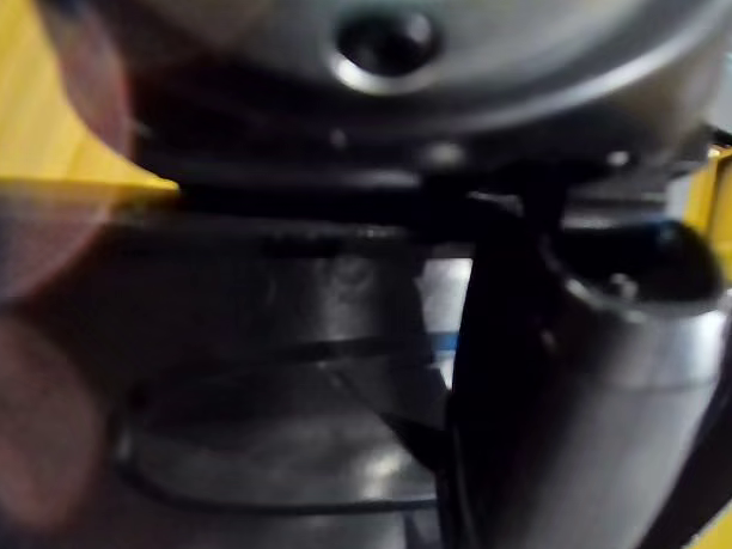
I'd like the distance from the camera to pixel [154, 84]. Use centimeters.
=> Roughly 5.1 centimeters.
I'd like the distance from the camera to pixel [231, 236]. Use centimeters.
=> Roughly 8.2 centimeters.
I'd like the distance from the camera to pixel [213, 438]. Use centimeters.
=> Roughly 10.2 centimeters.
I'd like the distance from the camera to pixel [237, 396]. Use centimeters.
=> Roughly 9.8 centimeters.
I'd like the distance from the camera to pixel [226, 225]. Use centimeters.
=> Roughly 8.2 centimeters.
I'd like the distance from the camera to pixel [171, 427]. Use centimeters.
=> Roughly 10.0 centimeters.
